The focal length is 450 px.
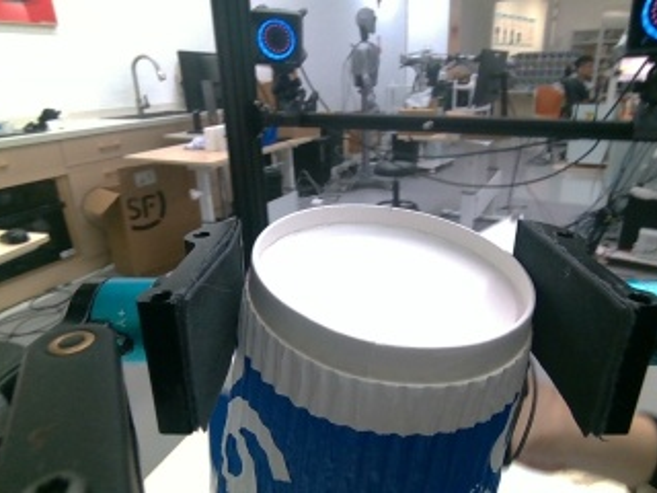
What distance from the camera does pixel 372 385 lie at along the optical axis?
0.230 feet

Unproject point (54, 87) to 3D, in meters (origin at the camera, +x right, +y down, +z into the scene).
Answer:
(-1.692, -0.985, 2.773)

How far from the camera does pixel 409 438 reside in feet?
0.239

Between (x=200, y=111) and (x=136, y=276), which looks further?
(x=200, y=111)

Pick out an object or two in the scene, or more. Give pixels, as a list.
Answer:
- blue band (382,461)

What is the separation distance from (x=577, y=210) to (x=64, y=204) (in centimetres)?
342.3

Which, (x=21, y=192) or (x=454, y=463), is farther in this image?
(x=21, y=192)

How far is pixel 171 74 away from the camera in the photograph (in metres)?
3.385

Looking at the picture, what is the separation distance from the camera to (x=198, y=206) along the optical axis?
2734 mm

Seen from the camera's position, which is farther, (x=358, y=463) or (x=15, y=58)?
(x=15, y=58)

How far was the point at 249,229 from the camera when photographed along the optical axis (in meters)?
1.438

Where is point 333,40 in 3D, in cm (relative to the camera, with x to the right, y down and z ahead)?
(5.1, -192.9, 414.9)

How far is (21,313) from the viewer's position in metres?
2.304

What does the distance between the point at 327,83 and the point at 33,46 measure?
2.388 m

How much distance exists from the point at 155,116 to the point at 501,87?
2.271 meters

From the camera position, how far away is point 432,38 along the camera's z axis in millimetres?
4289

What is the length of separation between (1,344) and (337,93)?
12.369ft

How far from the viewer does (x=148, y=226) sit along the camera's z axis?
2566 millimetres
